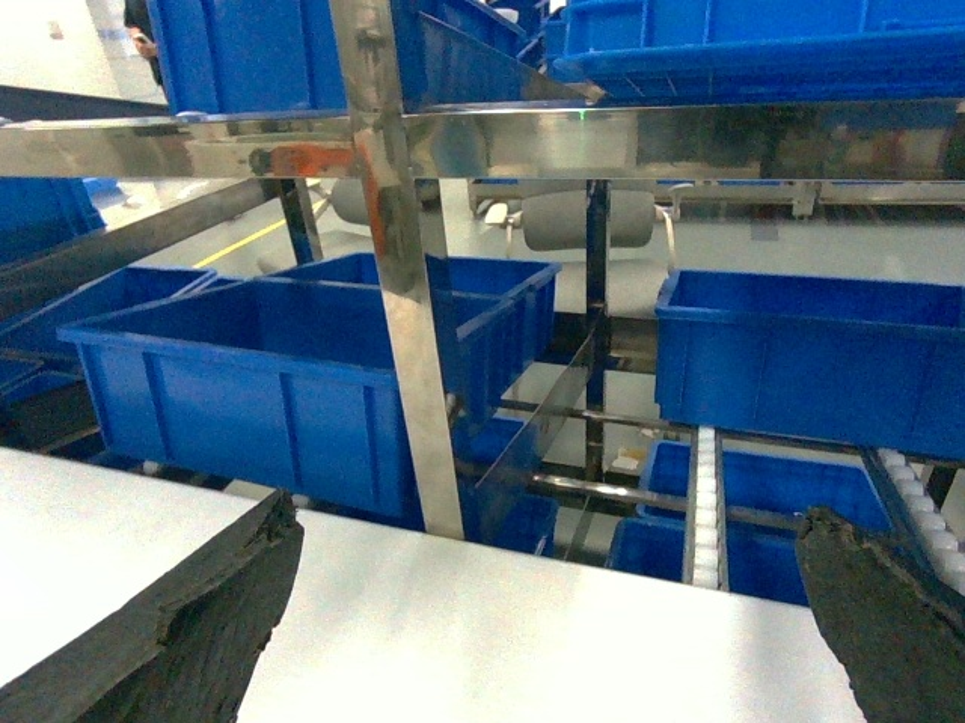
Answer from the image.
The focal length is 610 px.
Is the deep blue bin at column 649, row 51 less than 0.5 m from the gripper's fingertips?
A) No
B) Yes
B)
